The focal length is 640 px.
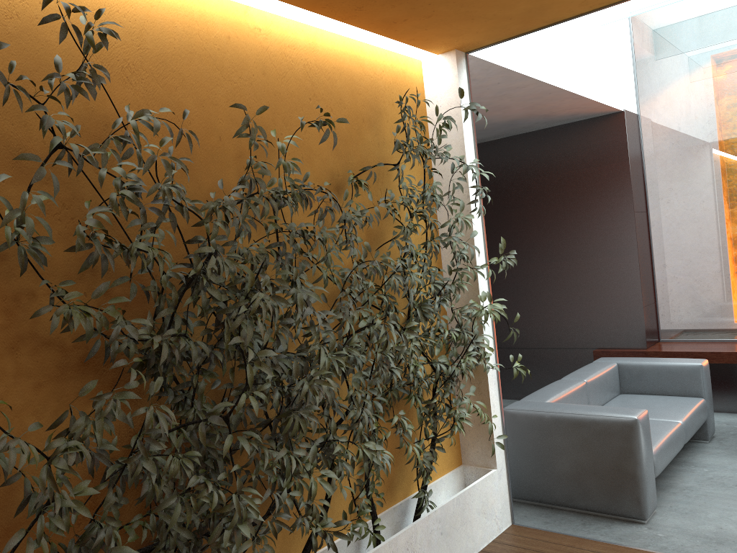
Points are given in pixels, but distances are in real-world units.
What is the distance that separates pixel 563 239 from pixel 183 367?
209 inches

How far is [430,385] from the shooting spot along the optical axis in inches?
153

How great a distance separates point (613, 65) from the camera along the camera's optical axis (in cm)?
623

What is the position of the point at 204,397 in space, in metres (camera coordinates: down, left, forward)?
(0.46, 0.62, 2.42)

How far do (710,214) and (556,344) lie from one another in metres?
2.02

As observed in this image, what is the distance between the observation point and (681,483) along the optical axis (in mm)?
4451

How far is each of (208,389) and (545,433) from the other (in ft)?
8.13

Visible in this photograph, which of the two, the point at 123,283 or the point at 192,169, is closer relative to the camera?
the point at 123,283

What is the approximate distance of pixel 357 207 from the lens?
3223 millimetres

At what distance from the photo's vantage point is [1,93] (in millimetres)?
2103

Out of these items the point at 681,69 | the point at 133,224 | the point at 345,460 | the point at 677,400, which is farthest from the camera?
the point at 681,69

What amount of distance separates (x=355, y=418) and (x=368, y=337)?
0.57 meters

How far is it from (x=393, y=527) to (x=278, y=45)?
8.51ft

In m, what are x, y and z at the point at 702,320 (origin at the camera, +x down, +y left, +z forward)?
(0.45, -3.41, 6.50)

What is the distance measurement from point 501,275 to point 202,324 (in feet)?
17.8

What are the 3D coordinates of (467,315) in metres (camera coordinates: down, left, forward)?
(0.23, -0.58, 3.74)

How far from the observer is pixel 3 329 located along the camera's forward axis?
6.77 ft

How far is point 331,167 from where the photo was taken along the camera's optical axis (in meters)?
3.33

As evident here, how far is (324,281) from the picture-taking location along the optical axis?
10.0 feet

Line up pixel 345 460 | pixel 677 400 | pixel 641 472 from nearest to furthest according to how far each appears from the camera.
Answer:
pixel 345 460, pixel 641 472, pixel 677 400

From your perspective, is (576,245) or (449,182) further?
(576,245)

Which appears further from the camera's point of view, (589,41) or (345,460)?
(589,41)

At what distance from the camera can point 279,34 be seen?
311cm
